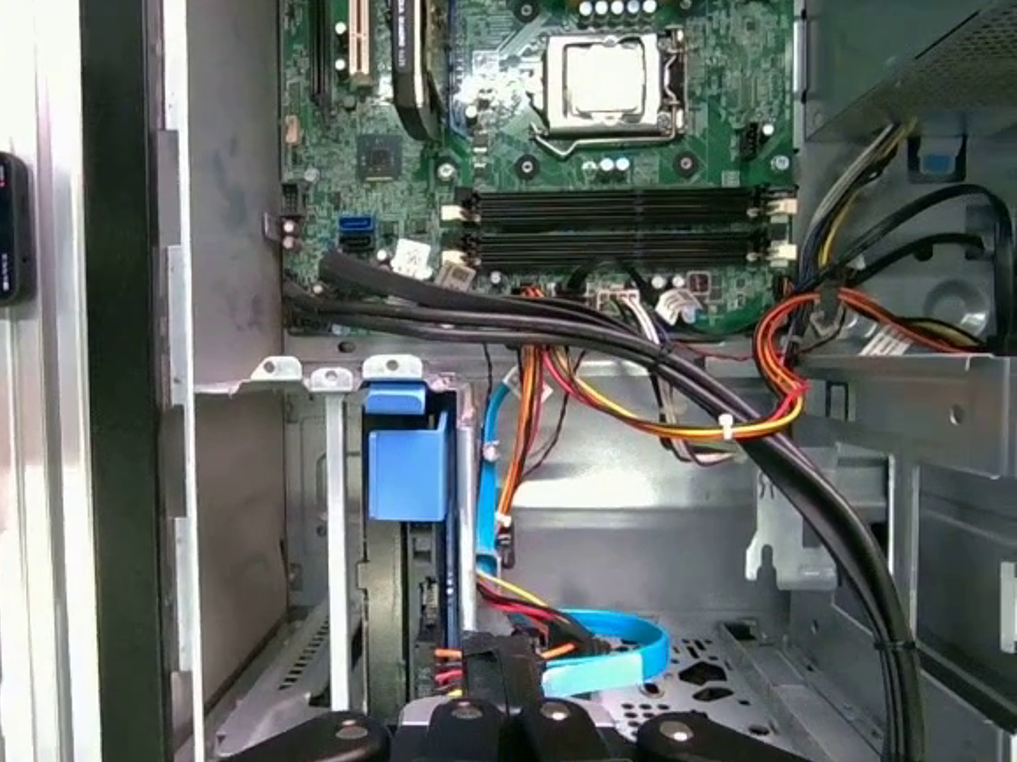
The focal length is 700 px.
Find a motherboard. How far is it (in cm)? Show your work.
Pixel: (503, 125)
Opposite edges: (284, 142), (793, 146)
Apparent size = √((793 − 284)² + (146 − 142)²) = 509 px
Real size ≈ 24.5 cm
Distance from the camera = focal length × real size / apparent size = 700 × 24.5 / 509 = 33.7 cm
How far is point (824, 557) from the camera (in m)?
0.291
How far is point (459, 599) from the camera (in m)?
0.213
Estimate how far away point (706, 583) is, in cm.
35.4
